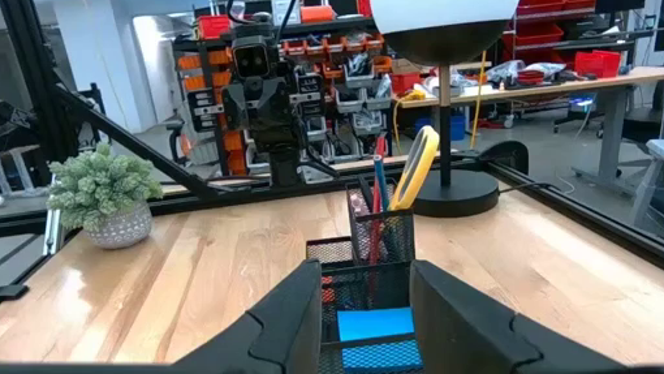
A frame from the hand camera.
Input: How far does the camera sit from the spot at pixel 330,373?
A) 13 inches
B) 26 inches
C) 3 inches
D) 6 inches
Output: A
Input: What's the length of the vector from the spot at pixel 633,215 to the spot at pixel 164,293?
A) 24 inches
B) 71 inches
C) 42 inches
Output: B
Input: Is it the spot at pixel 633,215 or the spot at pixel 503,231 that's closer to the camera?
A) the spot at pixel 503,231
B) the spot at pixel 633,215
Output: A
Input: Let me know the depth of the spot at pixel 600,1.
A) 785 inches
B) 241 inches
C) 435 inches
D) 133 inches
Output: D
Input: How big is the depth gap between the spot at pixel 354,137 and the spot at pixel 452,194?
A) 114 inches
B) 73 inches
C) 180 inches
D) 284 inches
Output: B
Input: I want to know how far the spot at pixel 330,373 is from the spot at pixel 503,231.
A) 18 inches
B) 9 inches
C) 13 inches
Output: C
Input: Find the real distance, not the image one, between the spot at pixel 452,194 and the spot at pixel 600,1.
A) 145 inches
B) 638 inches
C) 69 inches
D) 304 inches
Output: A
Input: Determine whether the spot at pixel 164,293 is located at a distance greater than 40 inches from the camera.
A) No
B) Yes
Output: A
